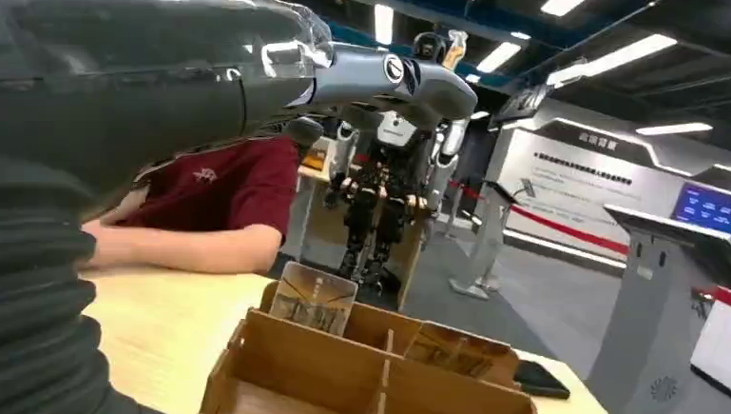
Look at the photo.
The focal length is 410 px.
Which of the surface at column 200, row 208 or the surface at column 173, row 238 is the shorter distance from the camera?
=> the surface at column 173, row 238
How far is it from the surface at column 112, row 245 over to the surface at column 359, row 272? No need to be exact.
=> 2008 mm
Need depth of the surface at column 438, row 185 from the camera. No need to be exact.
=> 2161 mm
